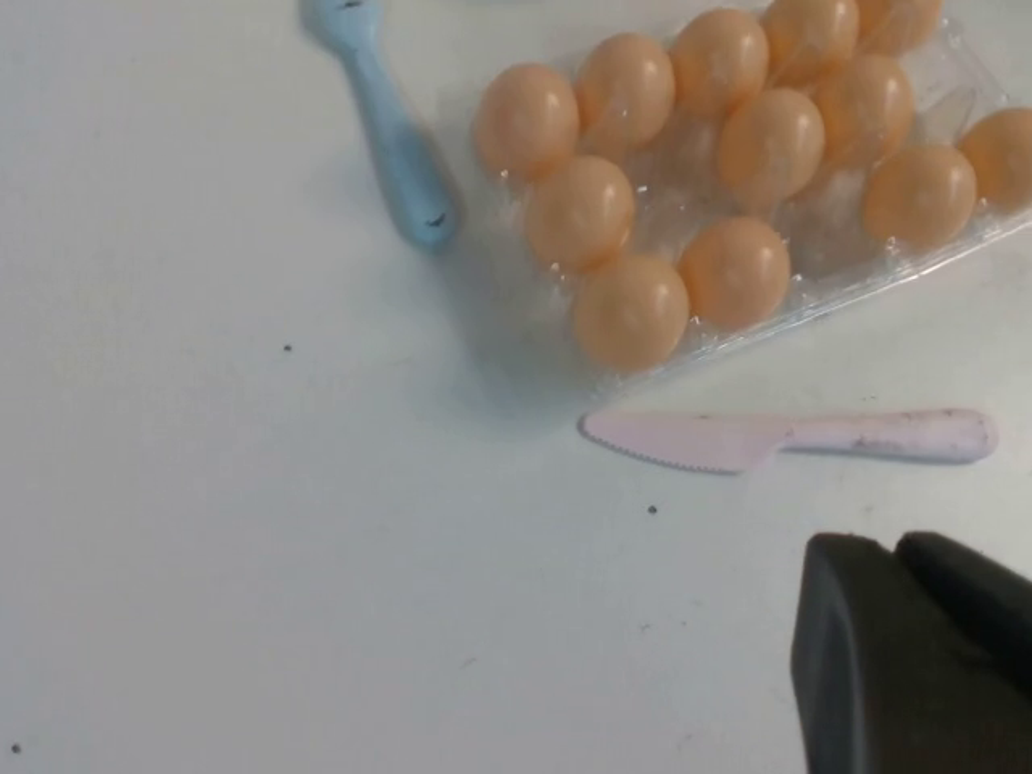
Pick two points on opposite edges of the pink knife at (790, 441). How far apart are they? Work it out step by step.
Actual span ≈ 16.6 cm
Opposite edges: (595, 442), (997, 440)
Span in the image = √((997 - 595)² + (442 - 440)²) = 402 px
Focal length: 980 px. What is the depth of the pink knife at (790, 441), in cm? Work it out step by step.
Distance from the camera = focal length · actual span / span in the image = 980 · 16.6 / 402 = 40.5 cm
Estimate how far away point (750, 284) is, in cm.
36.4
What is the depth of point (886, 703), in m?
0.076
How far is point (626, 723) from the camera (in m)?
0.362
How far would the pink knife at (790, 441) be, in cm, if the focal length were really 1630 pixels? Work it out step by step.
Distance from the camera = focal length · actual span / span in the image = 1630 · 16.6 / 402 = 67.3 cm
